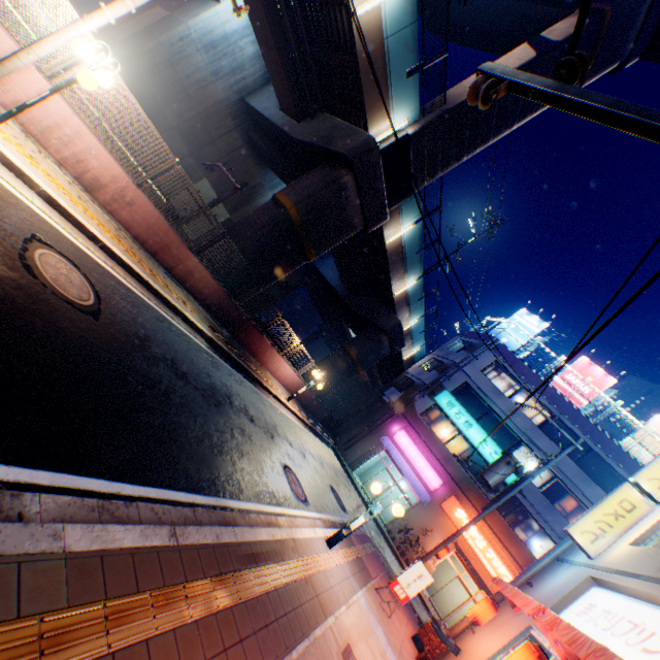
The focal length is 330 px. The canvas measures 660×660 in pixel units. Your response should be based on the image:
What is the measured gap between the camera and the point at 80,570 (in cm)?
253

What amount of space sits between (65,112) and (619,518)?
717 inches

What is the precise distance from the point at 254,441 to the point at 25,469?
20.9 ft

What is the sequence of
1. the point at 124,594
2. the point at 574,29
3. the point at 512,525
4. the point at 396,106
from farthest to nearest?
the point at 512,525, the point at 396,106, the point at 124,594, the point at 574,29

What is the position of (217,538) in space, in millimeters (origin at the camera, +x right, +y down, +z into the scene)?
(-1493, 2761, 4363)

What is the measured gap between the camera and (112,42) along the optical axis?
55.0 ft

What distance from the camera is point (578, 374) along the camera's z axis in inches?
962

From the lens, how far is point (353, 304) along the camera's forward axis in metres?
26.2

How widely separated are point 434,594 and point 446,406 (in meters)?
12.7

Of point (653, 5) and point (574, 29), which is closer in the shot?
point (574, 29)

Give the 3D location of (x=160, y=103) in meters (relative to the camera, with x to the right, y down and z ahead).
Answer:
(-8.47, -11.30, 16.47)

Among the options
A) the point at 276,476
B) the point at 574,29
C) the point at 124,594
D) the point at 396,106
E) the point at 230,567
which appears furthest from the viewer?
the point at 396,106

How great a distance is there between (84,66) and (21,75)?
1104 millimetres

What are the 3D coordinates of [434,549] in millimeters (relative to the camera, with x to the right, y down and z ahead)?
(4287, 8975, 13516)

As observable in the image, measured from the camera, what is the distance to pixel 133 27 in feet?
57.0

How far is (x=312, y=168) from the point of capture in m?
15.4

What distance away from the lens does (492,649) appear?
29.7 feet

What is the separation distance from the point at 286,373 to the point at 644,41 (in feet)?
83.5

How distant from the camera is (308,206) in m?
13.5

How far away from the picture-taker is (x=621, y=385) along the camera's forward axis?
6644 cm

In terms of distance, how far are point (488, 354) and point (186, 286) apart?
23.8 meters

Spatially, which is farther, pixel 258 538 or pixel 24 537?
pixel 258 538
